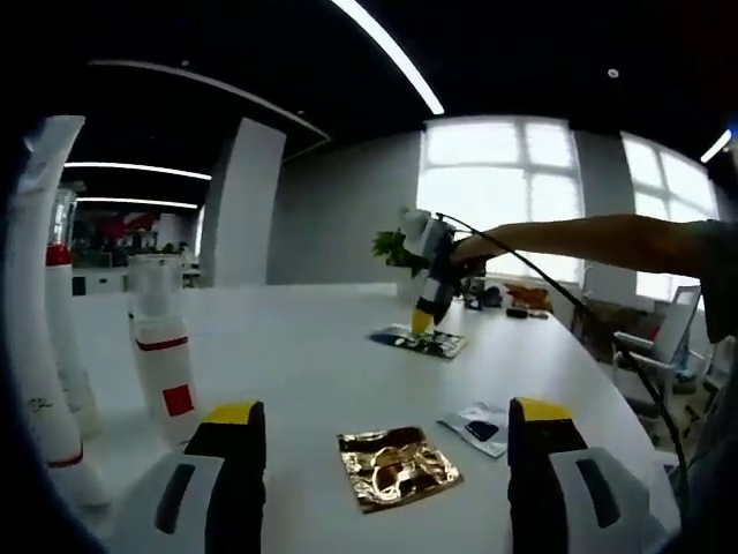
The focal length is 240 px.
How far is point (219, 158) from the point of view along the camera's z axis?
219.5 centimetres

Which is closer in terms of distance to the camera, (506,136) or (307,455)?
(307,455)

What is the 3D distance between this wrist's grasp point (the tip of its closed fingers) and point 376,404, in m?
0.09

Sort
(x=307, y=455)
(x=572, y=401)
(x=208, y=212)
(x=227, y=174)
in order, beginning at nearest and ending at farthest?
(x=307, y=455)
(x=572, y=401)
(x=227, y=174)
(x=208, y=212)

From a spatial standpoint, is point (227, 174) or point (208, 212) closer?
point (227, 174)

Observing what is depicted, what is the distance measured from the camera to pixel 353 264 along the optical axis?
2825mm

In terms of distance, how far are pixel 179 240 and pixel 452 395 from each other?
17.810ft

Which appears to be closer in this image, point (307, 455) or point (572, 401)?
point (307, 455)

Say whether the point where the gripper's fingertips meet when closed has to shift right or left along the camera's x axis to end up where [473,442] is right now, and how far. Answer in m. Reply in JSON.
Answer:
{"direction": "right", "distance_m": 0.070}

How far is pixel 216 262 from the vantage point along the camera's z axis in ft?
7.00

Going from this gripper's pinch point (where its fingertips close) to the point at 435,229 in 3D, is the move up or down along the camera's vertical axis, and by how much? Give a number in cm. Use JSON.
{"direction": "up", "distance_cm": 16.4}

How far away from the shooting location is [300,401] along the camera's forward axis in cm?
19.2

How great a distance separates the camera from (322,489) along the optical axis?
9.9cm

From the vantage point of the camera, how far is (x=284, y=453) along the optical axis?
12.3 centimetres

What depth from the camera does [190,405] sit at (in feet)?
0.28

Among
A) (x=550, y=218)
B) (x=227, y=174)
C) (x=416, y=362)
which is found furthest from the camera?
(x=227, y=174)

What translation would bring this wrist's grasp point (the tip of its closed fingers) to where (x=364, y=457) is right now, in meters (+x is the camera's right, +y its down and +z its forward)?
(-0.008, 0.056, 0.007)

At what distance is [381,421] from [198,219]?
554.7 cm

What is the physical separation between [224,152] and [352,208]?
180.0cm

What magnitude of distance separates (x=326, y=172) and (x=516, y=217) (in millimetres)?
2462

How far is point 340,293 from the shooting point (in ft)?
3.13

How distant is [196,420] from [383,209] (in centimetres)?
271.8

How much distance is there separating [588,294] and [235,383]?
239.3 cm

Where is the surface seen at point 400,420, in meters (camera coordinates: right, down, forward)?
(0.016, 0.103, 0.178)

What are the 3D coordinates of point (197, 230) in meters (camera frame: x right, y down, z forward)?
(-3.814, -1.287, 3.926)

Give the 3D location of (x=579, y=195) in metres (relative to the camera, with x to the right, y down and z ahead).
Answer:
(1.872, -0.910, 1.608)

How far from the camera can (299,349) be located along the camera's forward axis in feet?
1.05
